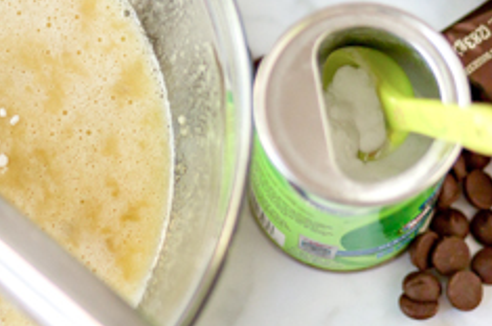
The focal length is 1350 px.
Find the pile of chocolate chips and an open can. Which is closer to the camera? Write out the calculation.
Pile of chocolate chips: pixel (457, 253), depth ≈ 43.9 cm
Open can: pixel (308, 153), depth ≈ 37.8 cm
Comparison: 37.8 < 43.9
Closer: open can
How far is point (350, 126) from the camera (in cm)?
39.3
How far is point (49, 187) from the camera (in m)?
0.44
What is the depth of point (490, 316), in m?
0.45
